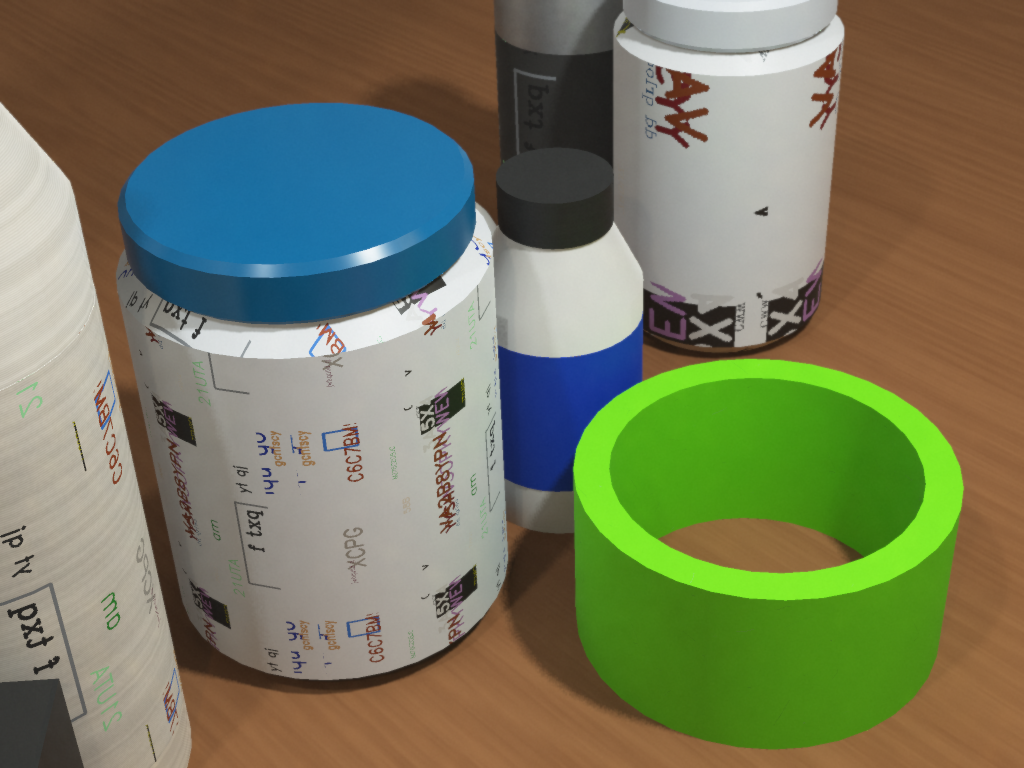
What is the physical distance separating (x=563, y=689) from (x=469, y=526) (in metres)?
0.048

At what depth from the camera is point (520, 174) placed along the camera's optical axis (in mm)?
409

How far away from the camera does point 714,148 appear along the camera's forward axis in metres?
0.469

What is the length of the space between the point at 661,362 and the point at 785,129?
0.087 metres

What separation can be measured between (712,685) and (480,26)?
43.8cm

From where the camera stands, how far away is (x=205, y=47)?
731mm

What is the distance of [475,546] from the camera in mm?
398

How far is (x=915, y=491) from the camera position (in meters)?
0.398

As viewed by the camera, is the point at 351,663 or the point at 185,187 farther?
the point at 351,663

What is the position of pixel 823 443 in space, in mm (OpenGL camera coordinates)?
(83, -16, -428)

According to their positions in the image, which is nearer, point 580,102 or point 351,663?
point 351,663

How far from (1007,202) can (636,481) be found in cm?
24.1

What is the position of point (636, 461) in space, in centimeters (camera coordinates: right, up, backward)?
(3.2, -2.0, -42.0)

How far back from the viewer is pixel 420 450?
0.367 meters

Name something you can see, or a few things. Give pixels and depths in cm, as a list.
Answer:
- bottle (559, 322): 40.8 cm

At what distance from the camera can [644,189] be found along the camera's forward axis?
0.490 m

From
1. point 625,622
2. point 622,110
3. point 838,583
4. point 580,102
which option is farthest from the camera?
point 580,102

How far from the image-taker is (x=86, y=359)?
31.1 cm
